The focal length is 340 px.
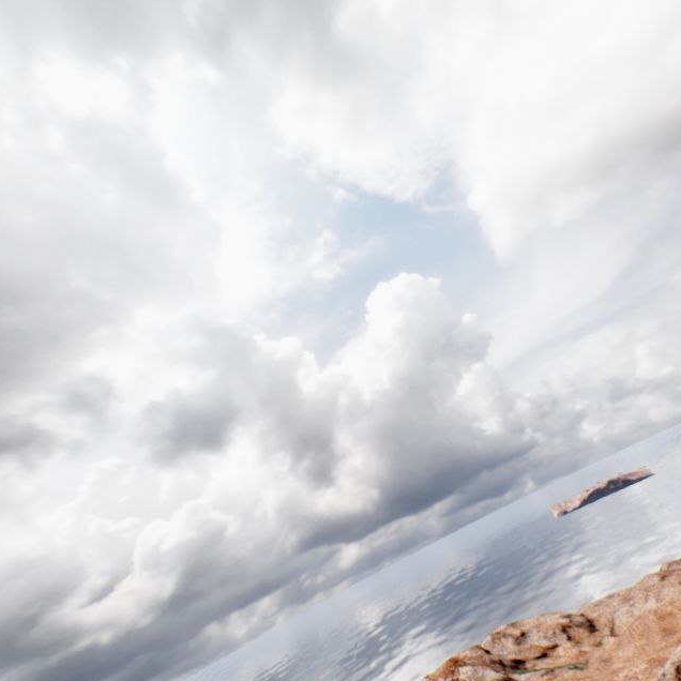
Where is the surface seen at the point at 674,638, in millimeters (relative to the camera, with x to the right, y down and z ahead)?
(23174, 20577, 23755)

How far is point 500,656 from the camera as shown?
27778mm

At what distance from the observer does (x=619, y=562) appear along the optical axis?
77962mm

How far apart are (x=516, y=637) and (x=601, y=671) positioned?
15803mm

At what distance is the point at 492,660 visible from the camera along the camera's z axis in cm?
2672

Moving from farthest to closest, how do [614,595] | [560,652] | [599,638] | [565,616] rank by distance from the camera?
[614,595], [565,616], [599,638], [560,652]

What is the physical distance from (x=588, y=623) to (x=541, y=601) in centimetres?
5802

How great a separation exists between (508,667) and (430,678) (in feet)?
29.5

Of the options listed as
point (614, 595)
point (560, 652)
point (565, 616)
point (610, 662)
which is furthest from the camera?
point (614, 595)

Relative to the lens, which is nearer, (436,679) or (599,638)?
(436,679)

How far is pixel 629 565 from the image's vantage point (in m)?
73.9

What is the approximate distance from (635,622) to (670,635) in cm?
370

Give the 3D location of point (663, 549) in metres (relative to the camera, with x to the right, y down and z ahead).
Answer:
(69.55, 44.69, 73.63)

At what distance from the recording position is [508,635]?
3289cm

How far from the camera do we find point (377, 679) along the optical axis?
78903 mm

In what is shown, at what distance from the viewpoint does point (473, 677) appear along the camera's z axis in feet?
67.4

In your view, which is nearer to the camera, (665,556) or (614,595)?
(614,595)

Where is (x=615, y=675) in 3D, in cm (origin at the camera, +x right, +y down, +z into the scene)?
(1461, 1768, 1819)

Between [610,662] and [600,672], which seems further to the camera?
[610,662]

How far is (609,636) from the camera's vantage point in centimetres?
3071

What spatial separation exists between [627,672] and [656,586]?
892 inches

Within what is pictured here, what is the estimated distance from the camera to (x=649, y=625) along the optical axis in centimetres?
2654

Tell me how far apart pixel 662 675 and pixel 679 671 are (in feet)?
1.96
